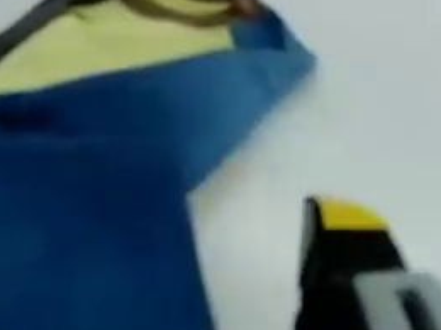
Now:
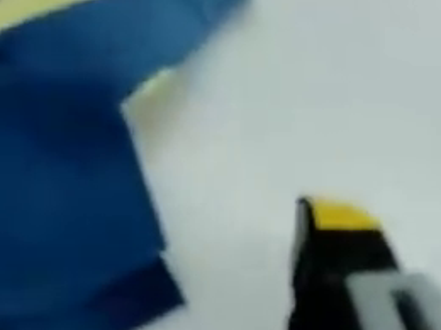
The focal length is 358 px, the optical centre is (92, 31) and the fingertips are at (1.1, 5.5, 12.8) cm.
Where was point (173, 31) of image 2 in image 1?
[237, 99]
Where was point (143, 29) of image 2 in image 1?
[206, 96]
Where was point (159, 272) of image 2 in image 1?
out of view
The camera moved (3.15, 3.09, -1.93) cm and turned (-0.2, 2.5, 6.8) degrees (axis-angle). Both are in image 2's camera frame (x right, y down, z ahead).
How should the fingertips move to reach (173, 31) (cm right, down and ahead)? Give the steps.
In image 1: (237, 99)
Lens distortion: too large to triangulate
Depth ≈ 19.9 cm
Right of the camera = (x - centre x) * depth / focal length = (173 - 92) * 19.9 / 358 = 4.5 cm
Down from the camera = (y - centre y) * depth / focal length = (31 - 31) * 19.9 / 358 = 0.0 cm
From the fingertips = (right, down, depth) - fingertips = (4.5, 0.0, 19.9) - (1.1, 5.5, 12.8) = (3.4, -5.5, 7.1) cm
Would closing now pinch that exact spot? no
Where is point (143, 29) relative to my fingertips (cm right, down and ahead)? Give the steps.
In image 1: (206, 96)
Lens distortion: too large to triangulate
Depth ≈ 19.5 cm
Right of the camera = (x - centre x) * depth / focal length = (143 - 92) * 19.5 / 358 = 2.8 cm
Down from the camera = (y - centre y) * depth / focal length = (29 - 31) * 19.5 / 358 = -0.1 cm
From the fingertips = (right, down, depth) - fingertips = (2.8, -0.1, 19.5) - (1.1, 5.5, 12.8) = (1.7, -5.6, 6.7) cm
Would closing now pinch that exact spot? no
